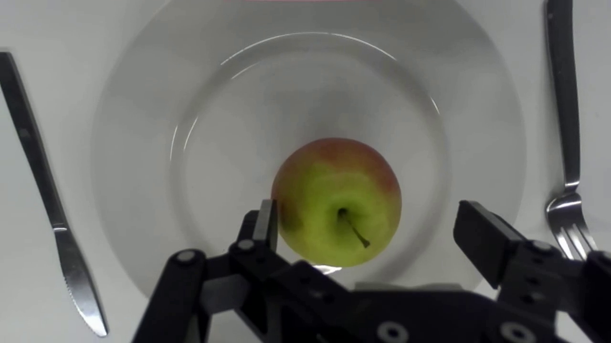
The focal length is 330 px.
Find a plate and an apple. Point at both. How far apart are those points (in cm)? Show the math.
Plate: at (134, 143), depth ≈ 19.1 cm
Apple: at (343, 200), depth ≈ 14.8 cm
Offset in the image plane ≈ 12.0 cm
Depth offset = 19.1 − 14.8 = 4.3 cm
Straight-line distance = √(offset in the image plane² + depth offset²) = √(12.0² + 4.3²) = 12.7 cm
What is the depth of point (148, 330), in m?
0.076
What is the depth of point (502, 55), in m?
0.204
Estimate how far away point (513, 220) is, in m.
0.204
